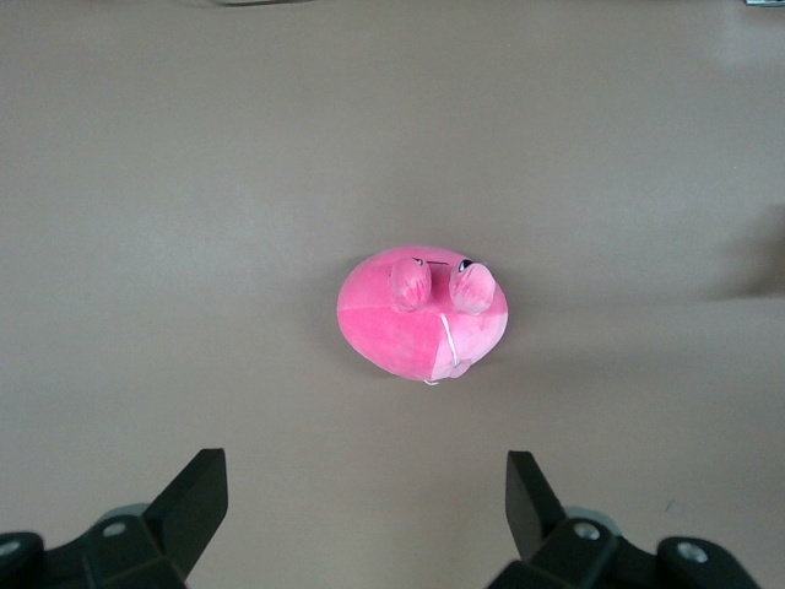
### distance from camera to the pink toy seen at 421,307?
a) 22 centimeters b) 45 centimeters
b

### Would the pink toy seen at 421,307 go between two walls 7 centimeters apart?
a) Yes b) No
b

